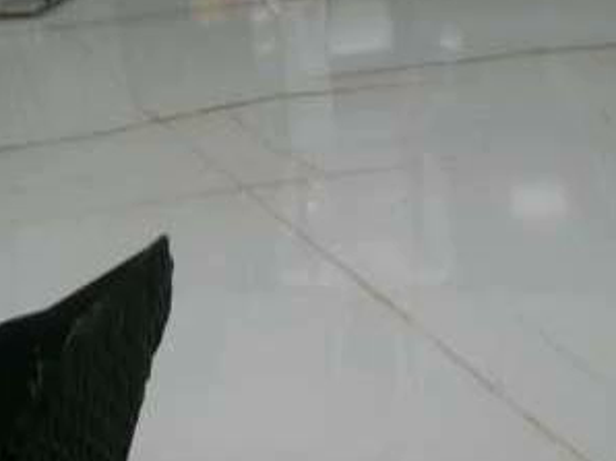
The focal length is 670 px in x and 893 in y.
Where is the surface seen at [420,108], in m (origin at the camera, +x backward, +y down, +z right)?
(-0.476, -0.066, 0.082)

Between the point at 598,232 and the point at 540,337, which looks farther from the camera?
the point at 598,232

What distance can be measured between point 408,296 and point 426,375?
0.047m

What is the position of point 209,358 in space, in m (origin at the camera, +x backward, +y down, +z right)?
(-0.295, 0.042, -0.042)

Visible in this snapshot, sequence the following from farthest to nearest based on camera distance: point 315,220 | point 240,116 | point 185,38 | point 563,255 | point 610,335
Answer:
point 185,38, point 240,116, point 315,220, point 563,255, point 610,335

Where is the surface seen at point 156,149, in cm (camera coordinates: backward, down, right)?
(-47.4, -4.1, -10.3)

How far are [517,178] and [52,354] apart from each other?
1.090ft

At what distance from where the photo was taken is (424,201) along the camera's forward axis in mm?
376

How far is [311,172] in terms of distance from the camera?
420 millimetres

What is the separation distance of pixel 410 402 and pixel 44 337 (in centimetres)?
18.5

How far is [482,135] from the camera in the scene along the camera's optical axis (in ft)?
1.406

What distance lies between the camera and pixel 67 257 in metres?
0.378

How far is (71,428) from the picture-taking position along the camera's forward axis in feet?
0.298

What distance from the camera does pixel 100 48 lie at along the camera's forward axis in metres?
0.674

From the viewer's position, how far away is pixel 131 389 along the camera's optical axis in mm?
109

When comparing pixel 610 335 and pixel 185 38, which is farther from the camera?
pixel 185 38

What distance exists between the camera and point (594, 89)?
0.466 m

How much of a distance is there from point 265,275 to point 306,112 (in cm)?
17.5

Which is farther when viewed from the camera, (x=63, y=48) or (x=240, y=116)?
(x=63, y=48)

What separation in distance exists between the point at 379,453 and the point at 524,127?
252 millimetres

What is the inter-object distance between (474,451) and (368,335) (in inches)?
2.83

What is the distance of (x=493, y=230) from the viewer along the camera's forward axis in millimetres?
344

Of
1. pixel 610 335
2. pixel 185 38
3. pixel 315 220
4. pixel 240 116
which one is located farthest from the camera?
pixel 185 38
